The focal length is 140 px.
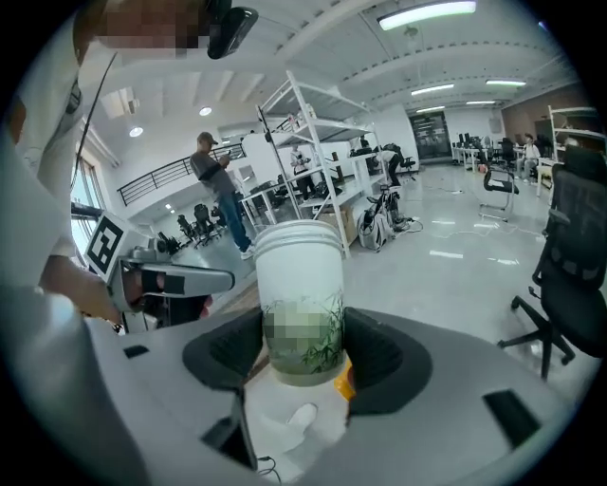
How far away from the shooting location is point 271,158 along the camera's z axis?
223.87 inches

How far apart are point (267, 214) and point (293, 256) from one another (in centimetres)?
332.8

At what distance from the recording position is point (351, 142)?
2511 mm

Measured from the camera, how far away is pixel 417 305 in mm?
806

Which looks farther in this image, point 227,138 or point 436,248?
point 227,138

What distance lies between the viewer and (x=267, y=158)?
5.783m

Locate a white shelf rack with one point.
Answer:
[313, 142]

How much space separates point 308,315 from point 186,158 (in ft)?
24.909

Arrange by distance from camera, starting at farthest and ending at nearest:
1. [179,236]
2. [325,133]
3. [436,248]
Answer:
[179,236], [325,133], [436,248]

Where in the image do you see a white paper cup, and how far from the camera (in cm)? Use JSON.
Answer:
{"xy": [299, 293], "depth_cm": 7.9}

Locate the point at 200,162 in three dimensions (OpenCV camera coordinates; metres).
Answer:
(-1.121, -0.850, 1.245)

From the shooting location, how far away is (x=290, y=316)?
0.076 meters

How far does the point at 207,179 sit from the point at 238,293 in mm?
1297

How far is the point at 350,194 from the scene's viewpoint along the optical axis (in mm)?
1517

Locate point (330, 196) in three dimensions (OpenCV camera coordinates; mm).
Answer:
(260, -433, 1332)

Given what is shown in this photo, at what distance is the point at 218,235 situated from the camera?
4290mm

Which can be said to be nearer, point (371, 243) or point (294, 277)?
point (294, 277)

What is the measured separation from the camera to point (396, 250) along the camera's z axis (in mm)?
1394
